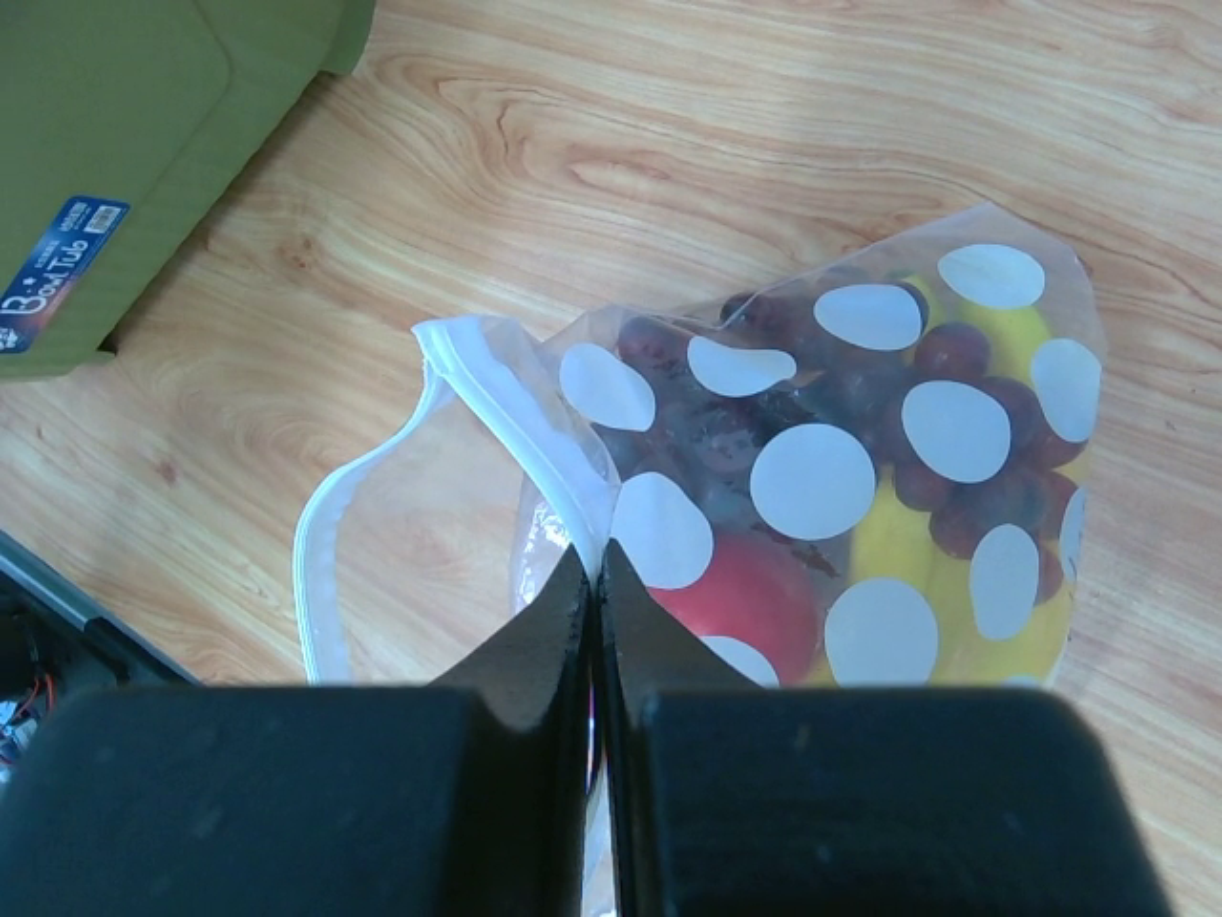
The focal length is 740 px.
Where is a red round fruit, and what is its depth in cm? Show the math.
Position in the image: (755, 602)
Endpoints: (724, 637), (775, 545)
Size in pixels = sqrt((775 - 724)^2 + (637 - 545)^2) = 105 px
Real size: about 2.5 cm
Depth = focal length * real size / size in pixels = 740 * 2.5 / 105 = 17.6 cm
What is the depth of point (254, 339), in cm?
41.3
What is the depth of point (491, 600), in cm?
36.3
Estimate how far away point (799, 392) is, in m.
0.187
